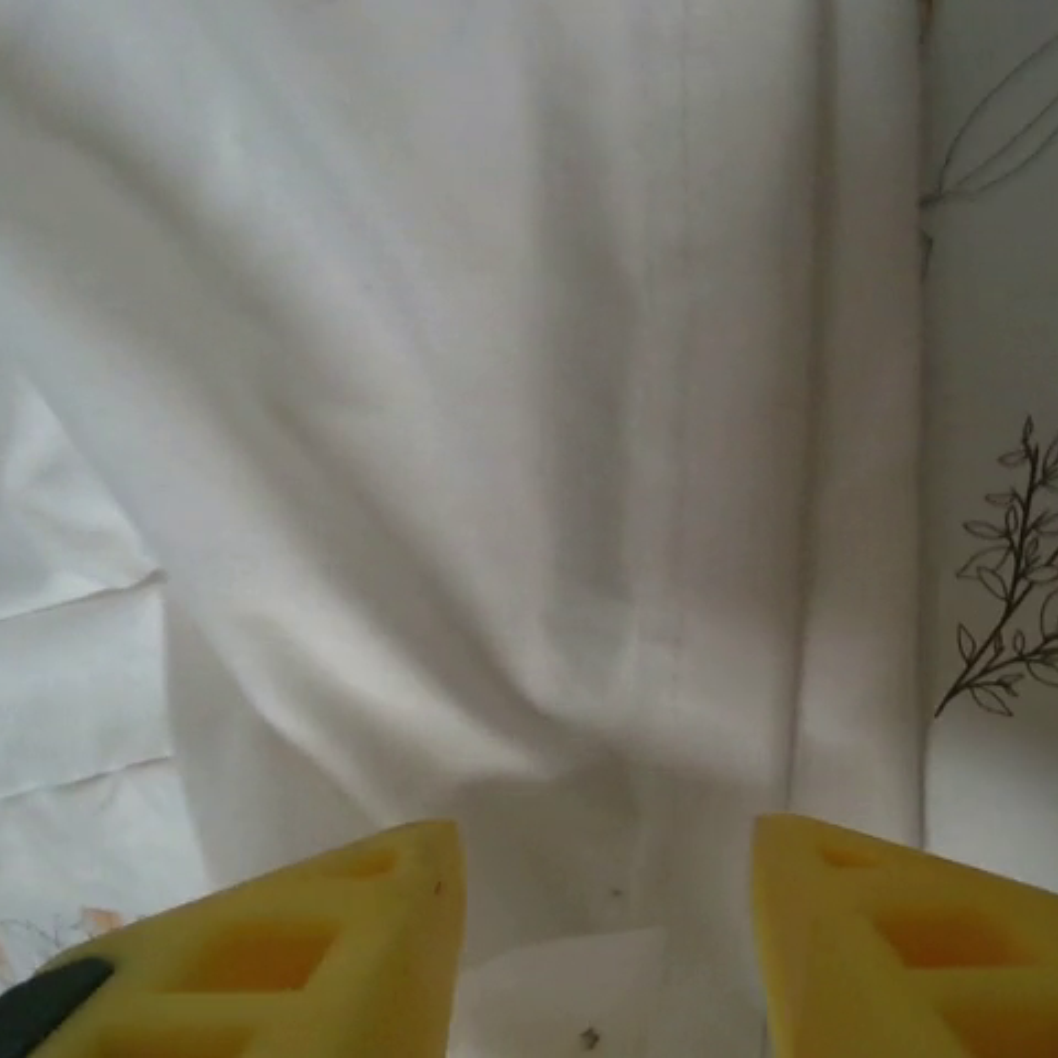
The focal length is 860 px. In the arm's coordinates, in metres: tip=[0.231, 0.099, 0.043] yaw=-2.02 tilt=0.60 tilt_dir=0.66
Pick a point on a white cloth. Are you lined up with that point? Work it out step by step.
White cloth: pixel (441, 325)
Going straight down, the gripper lands at: (728, 742)
Error right in the picture ≈ -0.047 m
Error up in the picture ≈ 0.059 m
Picture right, in the arm's axes = (cos(yaw), sin(yaw)) = (cos(-2.02), sin(-2.02)) = (-0.434, -0.901)
Picture up, in the arm's axes = (-sin(yaw), cos(yaw)) = (0.901, -0.434)
Move = error right * picture right + error up * picture up = -0.047 * (-0.434, -0.901) + 0.059 * (0.901, -0.434) = (0.074, 0.017) m
Goal = tip + move = (0.231, 0.099) + (0.074, 0.017) = (0.305, 0.116) m
Distance to move = sqrt(0.074^2 + 0.017^2) = 0.076 m
Lined up (within 0.02 m)? 0.076 >= 0.02, so no
